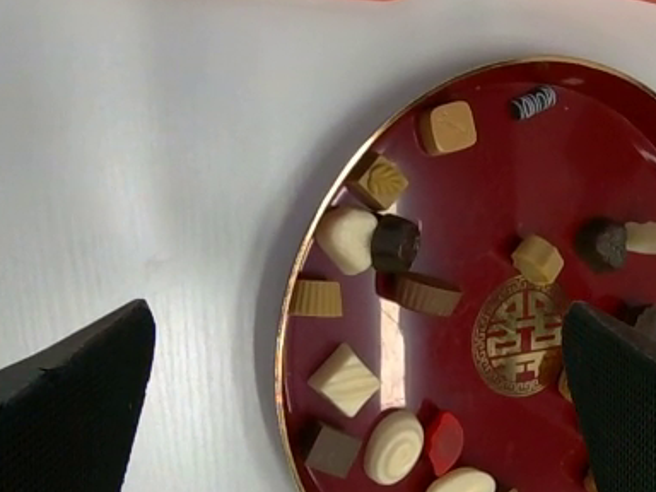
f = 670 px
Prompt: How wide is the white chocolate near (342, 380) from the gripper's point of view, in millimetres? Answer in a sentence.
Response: Measured across, the white chocolate near (342, 380) comes to 27 mm.

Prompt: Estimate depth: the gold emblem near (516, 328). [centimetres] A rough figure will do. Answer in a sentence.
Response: The depth of the gold emblem near (516, 328) is 37 cm.

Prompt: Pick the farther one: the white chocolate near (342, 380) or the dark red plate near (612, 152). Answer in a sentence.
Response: Comparing the dark red plate near (612, 152) and the white chocolate near (342, 380), the more distant object is the dark red plate.

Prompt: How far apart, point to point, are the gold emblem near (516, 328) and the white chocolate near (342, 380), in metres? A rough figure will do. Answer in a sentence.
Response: The straight-line distance between the gold emblem near (516, 328) and the white chocolate near (342, 380) is 0.11 m.

